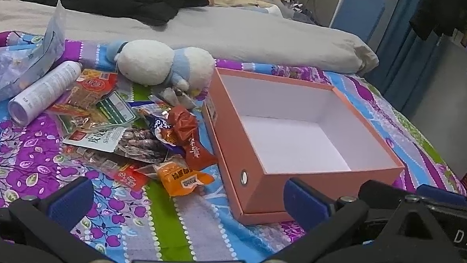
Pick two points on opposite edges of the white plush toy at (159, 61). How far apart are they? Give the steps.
Actual span ≈ 9.8 cm
Edges: (155, 84), (163, 44)
Apparent span = √((163 - 155)² + (84 - 44)²) = 41 px
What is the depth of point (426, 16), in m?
1.225
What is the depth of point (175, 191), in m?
0.431
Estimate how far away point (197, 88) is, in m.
0.700
